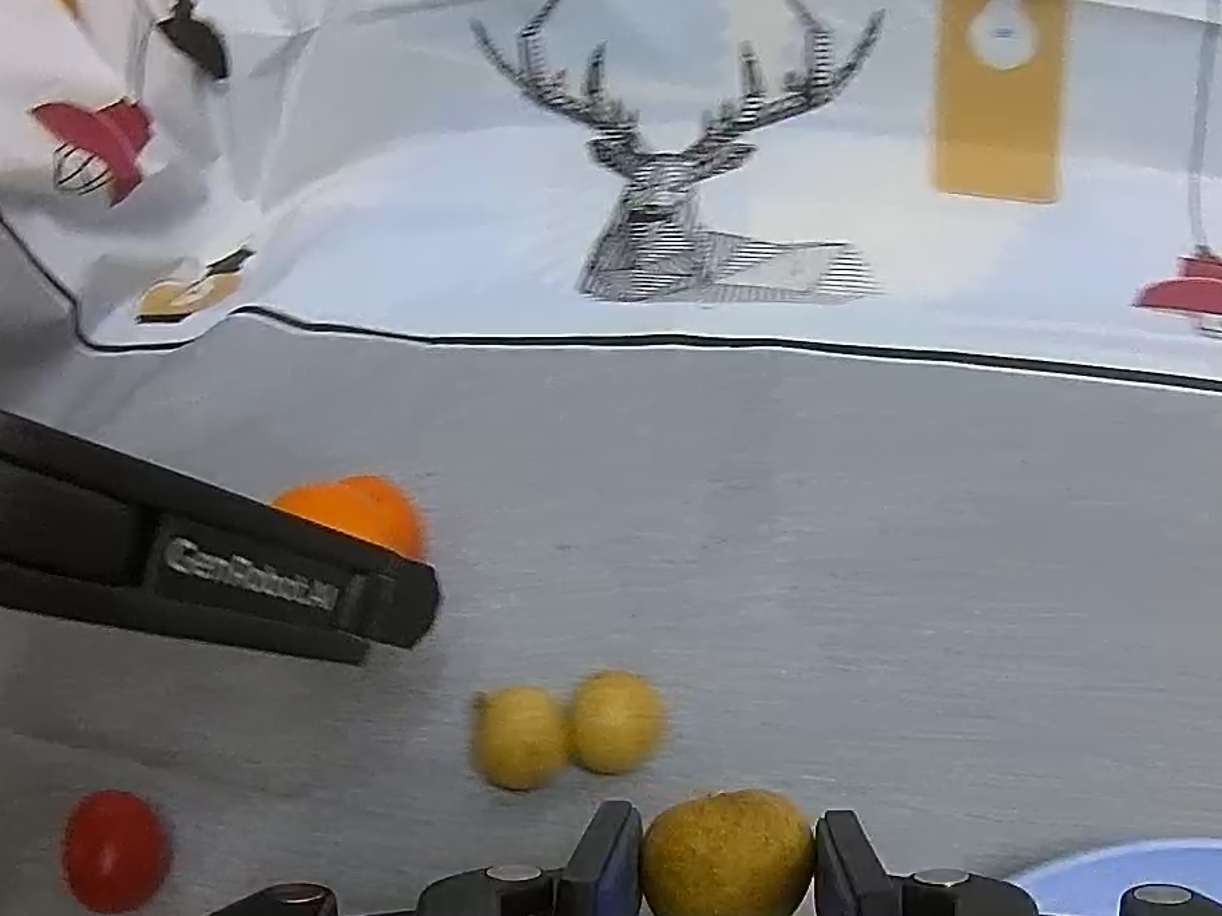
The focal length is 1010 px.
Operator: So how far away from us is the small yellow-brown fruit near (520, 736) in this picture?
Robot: 25.0 cm
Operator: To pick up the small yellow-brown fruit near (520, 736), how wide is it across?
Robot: 2.5 cm
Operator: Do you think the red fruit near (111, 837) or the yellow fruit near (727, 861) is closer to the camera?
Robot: the yellow fruit
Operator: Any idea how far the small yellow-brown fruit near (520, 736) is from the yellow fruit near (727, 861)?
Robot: 12.9 cm
